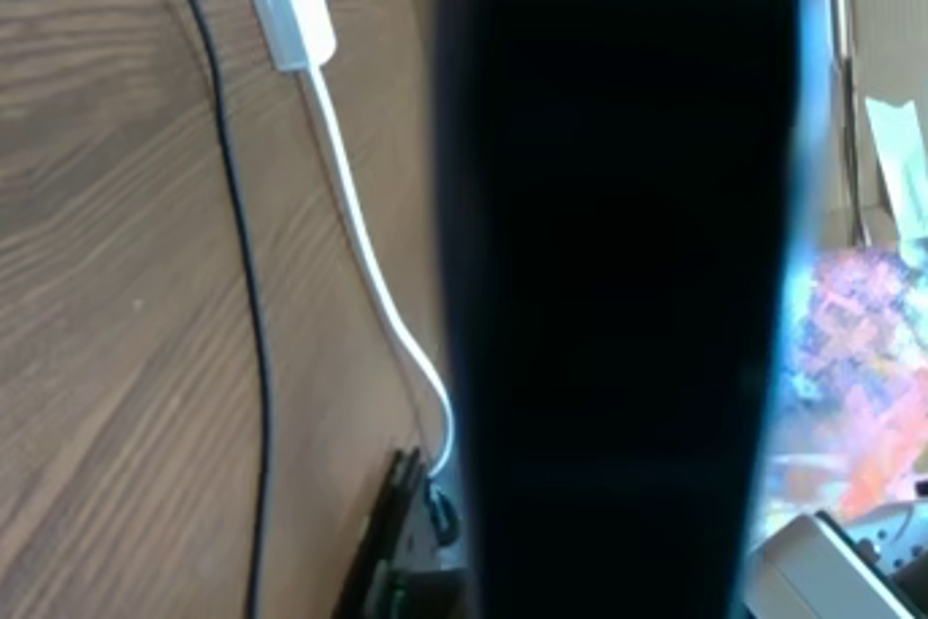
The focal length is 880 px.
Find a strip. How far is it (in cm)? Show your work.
Pixel: (896, 133)
Edges: (889, 104), (922, 236)
Apparent span = √((922 − 889)² + (236 − 104)²) = 136 px
Actual span ≈ 16.3 cm
Depth = focal length × actual span / apparent span = 880 × 16.3 / 136 = 105.5 cm
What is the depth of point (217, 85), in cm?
46.5
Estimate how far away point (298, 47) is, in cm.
54.1
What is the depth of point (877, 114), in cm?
97.1
